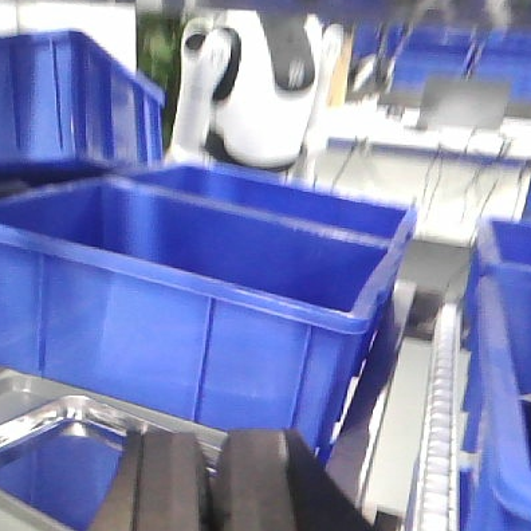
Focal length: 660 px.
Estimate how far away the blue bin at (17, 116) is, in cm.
93.0
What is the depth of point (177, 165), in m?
1.24
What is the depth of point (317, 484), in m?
0.10
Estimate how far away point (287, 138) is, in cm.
186.8
